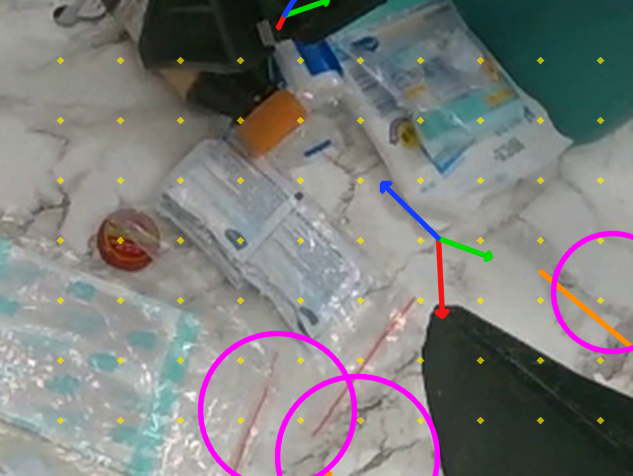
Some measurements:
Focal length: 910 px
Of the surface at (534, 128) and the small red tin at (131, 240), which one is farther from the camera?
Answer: surface at (534, 128)
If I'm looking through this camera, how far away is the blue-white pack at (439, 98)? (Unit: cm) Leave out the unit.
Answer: 43.8
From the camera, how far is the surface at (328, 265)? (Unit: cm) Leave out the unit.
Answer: 40.7
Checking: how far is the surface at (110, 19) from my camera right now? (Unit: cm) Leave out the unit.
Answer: 41.3
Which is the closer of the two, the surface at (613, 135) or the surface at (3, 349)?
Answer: surface at (3, 349)
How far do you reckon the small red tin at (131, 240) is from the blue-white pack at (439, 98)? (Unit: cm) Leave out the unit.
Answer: 16.4
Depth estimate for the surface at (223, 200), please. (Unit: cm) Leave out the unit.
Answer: 38.7
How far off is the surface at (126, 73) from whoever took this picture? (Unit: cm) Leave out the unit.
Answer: 40.6
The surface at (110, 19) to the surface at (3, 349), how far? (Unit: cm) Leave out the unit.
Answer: 16.7
